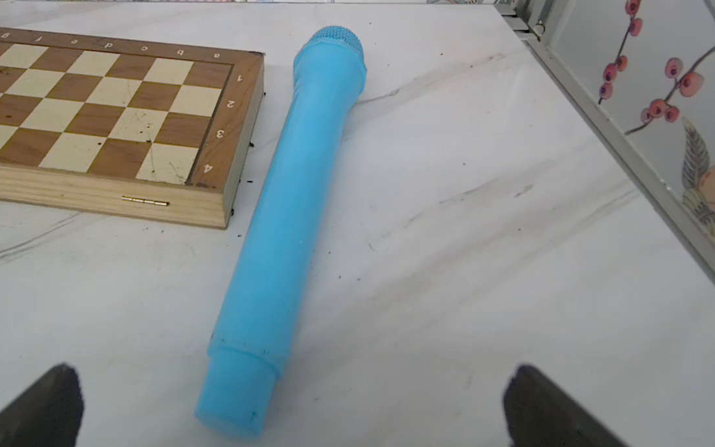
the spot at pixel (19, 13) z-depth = 0.33 metres
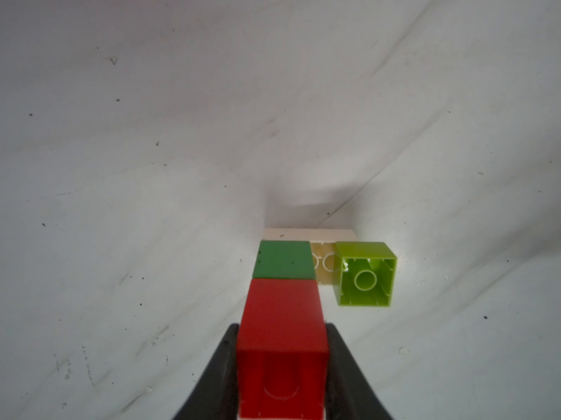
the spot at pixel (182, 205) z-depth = 0.17 metres
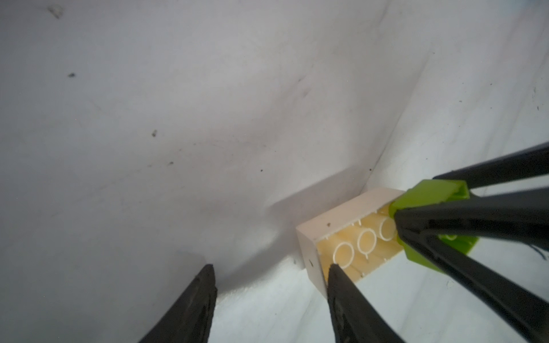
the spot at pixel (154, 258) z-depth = 0.09 metres
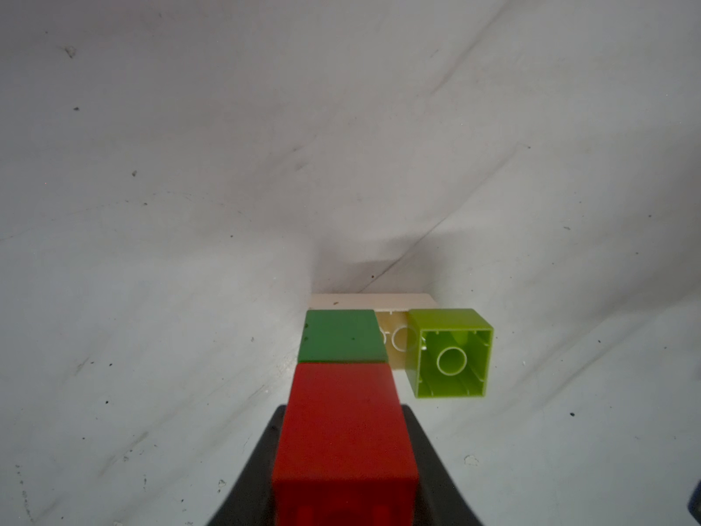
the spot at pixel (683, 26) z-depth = 0.13 metres
